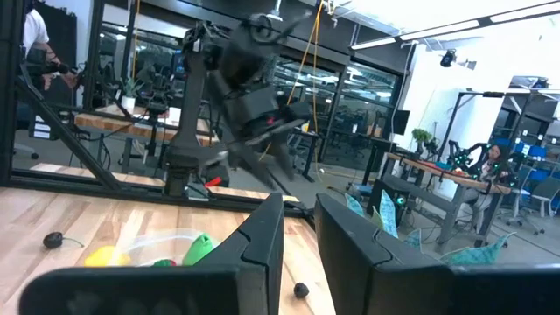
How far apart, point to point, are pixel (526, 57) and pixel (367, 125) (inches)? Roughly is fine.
89 inches.

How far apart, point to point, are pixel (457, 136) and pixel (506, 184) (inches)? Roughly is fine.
49 inches.

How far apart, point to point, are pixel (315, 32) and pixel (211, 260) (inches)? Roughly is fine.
198 inches.

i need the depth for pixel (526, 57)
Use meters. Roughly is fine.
3.63 meters.

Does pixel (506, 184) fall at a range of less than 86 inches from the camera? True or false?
False.

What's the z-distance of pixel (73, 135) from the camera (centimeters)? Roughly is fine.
62 centimeters.

